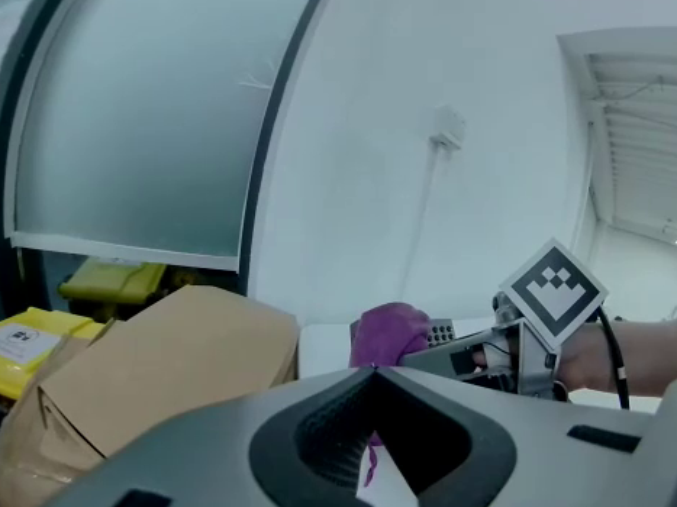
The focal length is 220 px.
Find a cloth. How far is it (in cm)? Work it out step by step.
Pixel: (389, 332)
Endpoints: (352, 335), (428, 335)
Apparent size = 428 − 352 = 76 px
Actual size ≈ 8.3 cm
Distance from the camera = focal length × actual size / apparent size = 220 × 8.3 / 76 = 24.0 cm
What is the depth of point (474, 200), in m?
0.60
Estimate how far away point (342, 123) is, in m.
0.35
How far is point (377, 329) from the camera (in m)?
0.23
